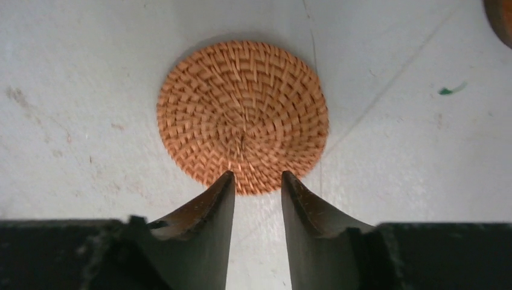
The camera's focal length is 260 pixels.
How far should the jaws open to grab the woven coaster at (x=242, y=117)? 96 mm
